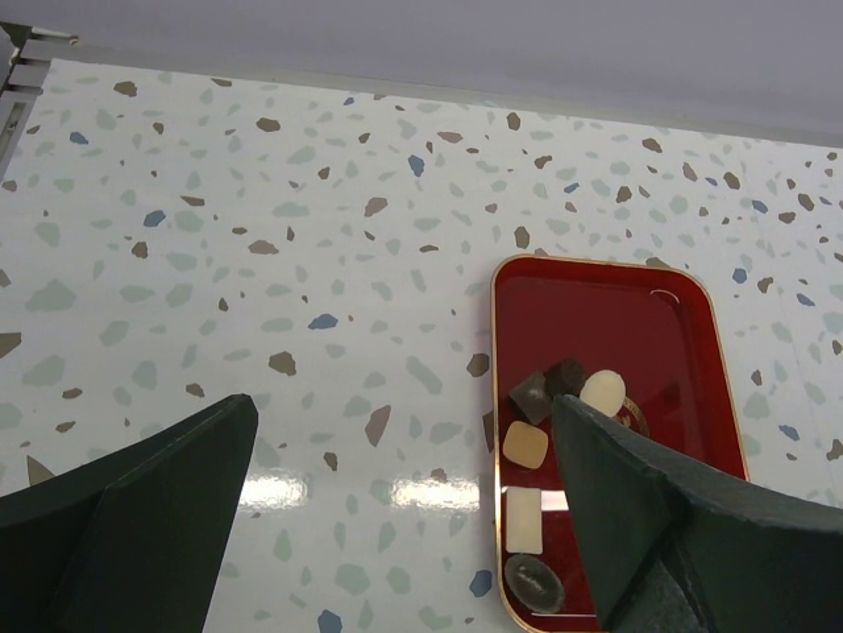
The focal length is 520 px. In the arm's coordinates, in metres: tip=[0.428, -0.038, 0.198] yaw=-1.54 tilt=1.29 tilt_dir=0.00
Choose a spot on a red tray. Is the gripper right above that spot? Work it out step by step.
Red tray: at (639, 322)
Where the gripper would land: (378, 489)
Offset right in the image ~ 0.191 m
Offset up in the image ~ 0.122 m
Image right, in the arm's axes = (cos(yaw), sin(yaw)) = (cos(-1.54), sin(-1.54)) = (0.031, -1.000)
Image up, in the arm's axes = (-sin(yaw), cos(yaw)) = (1.000, 0.031)
Move = offset right * image right + offset up * image up = 0.191 * (0.031, -1.000) + 0.122 * (1.000, 0.031) = (0.128, -0.187) m
Target = tip + move = (0.428, -0.038) + (0.128, -0.187) = (0.556, -0.225) m
Length of the move = sqrt(0.128**2 + (-0.187)**2) = 0.227 m
Lined up (within 0.02 m)? 0.227 >= 0.02, so no
